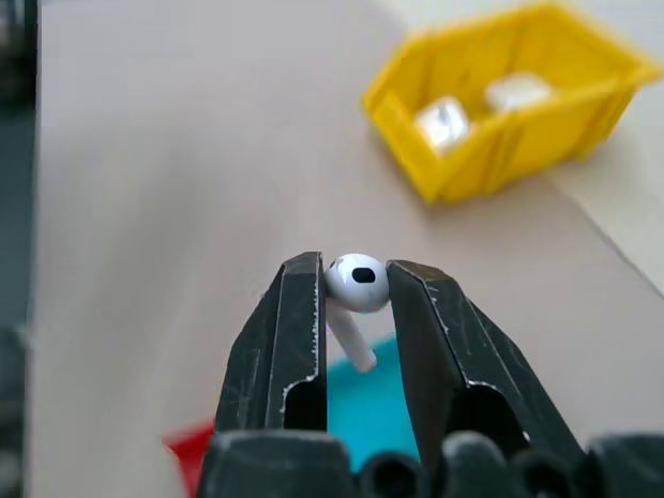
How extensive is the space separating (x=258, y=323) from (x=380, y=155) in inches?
11.85

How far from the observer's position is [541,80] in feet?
1.157

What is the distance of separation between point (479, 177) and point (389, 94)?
0.309 feet

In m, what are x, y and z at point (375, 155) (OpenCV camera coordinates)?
(0.036, -0.077, 0.352)

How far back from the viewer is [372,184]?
0.333 metres

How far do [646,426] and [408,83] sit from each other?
267mm

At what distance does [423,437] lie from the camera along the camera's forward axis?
0.072 metres

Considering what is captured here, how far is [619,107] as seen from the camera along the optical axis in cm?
29.9

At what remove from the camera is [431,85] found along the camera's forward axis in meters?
0.341

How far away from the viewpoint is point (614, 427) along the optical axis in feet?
0.707

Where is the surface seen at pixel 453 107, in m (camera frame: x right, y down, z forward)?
(0.092, -0.108, 0.322)

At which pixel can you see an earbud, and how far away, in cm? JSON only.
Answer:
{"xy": [357, 284], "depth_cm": 9.8}

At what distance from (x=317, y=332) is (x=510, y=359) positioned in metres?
0.030

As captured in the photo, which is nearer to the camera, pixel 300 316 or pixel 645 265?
pixel 300 316

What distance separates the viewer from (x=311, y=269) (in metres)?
0.082

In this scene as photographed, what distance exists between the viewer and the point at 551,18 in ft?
1.065

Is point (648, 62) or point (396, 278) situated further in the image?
point (648, 62)
